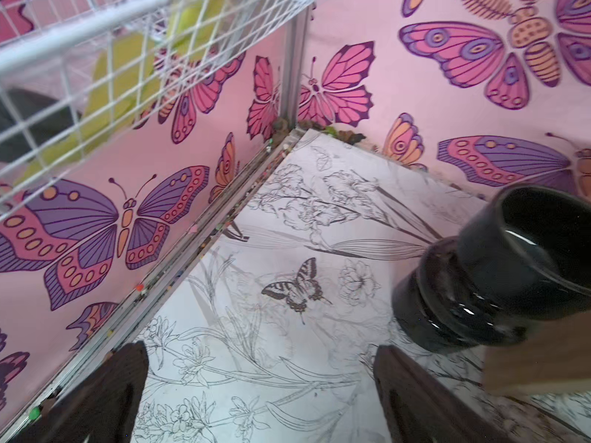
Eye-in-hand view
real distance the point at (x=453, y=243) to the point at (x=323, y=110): 37 centimeters
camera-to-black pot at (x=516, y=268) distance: 19 centimeters
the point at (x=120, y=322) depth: 31 centimeters
